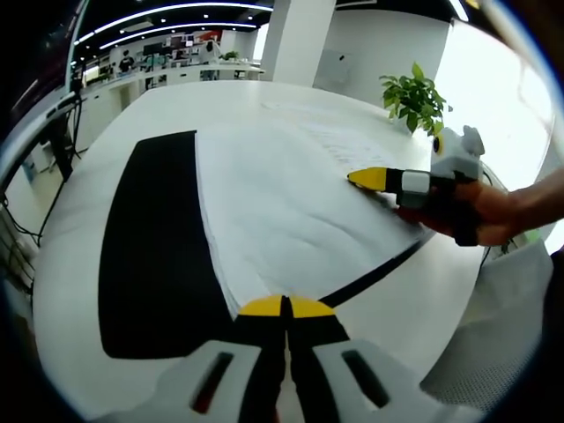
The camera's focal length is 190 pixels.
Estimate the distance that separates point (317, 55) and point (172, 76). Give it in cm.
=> 214.2 centimeters
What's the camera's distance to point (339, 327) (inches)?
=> 2.8 inches
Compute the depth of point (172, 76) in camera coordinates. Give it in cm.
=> 138.0 centimeters
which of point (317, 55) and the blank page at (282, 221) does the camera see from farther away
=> Point (317, 55)
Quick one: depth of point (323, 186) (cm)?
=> 21.5 centimeters
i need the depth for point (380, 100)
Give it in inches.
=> 81.6 inches
